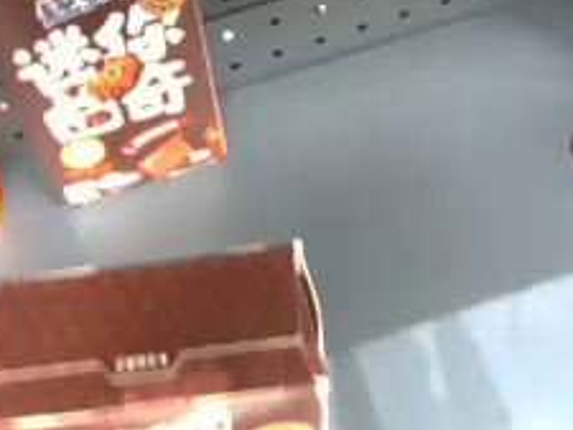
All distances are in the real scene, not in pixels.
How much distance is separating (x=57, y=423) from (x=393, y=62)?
1.073ft

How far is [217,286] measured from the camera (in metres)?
0.218

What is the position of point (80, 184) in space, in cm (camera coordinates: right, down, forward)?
(-10.6, -1.5, 42.1)

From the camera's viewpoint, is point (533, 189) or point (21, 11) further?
point (533, 189)

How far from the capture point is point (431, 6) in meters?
0.475

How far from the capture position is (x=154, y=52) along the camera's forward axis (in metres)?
0.368

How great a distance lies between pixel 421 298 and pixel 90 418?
0.715 feet

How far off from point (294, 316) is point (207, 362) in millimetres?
24

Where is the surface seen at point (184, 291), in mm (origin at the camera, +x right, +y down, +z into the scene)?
(-27, 20, 217)

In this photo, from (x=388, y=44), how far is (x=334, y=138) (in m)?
0.075

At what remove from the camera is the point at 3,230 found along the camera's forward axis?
0.426 meters

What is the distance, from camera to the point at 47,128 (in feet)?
1.254

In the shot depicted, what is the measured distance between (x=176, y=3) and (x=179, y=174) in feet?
0.367

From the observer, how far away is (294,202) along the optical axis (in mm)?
427

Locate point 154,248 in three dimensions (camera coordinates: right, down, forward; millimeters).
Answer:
(-67, 16, 415)

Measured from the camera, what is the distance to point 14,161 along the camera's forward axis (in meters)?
0.451

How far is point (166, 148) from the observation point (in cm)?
42.2

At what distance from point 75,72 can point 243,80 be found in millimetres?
129

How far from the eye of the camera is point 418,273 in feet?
1.316
